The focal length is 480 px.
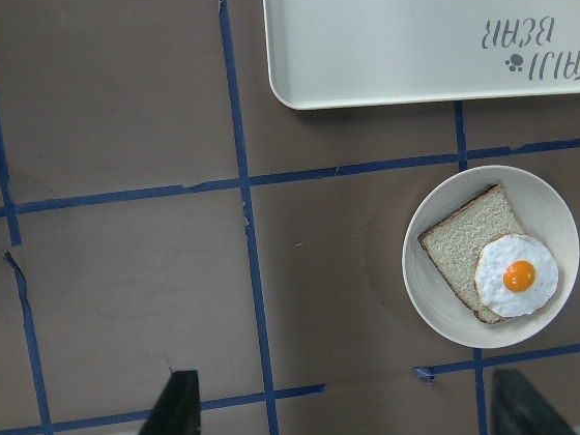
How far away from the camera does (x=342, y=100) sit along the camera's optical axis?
1.671ft

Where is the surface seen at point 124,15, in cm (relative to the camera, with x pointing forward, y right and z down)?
(49.1, -16.8, -20.7)

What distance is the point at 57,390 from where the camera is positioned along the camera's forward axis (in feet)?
1.722

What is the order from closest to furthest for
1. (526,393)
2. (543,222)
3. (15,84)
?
(526,393) < (15,84) < (543,222)

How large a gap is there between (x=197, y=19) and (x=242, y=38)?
0.050 meters

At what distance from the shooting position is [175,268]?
519mm

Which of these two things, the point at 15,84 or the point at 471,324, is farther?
the point at 471,324

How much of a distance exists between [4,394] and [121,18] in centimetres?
41.5

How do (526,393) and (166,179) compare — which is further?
(166,179)

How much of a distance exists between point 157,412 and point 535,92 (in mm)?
530

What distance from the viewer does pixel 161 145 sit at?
506mm

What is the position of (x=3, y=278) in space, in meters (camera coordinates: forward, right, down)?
(0.510, -0.298, 0.063)

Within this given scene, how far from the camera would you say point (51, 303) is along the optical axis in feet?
1.691

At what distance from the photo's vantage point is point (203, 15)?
495 millimetres

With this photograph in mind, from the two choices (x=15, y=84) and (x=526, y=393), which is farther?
(x=15, y=84)

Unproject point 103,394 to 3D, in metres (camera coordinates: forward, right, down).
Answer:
(0.528, -0.202, 0.191)

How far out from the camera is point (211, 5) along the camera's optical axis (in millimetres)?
495

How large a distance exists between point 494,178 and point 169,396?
0.468m

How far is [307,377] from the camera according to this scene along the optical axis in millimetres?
539

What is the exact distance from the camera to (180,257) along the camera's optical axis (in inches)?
20.40

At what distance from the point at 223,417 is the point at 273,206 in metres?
0.241

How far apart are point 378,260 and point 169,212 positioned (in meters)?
0.233

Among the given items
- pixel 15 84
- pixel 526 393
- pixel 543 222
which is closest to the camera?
pixel 526 393
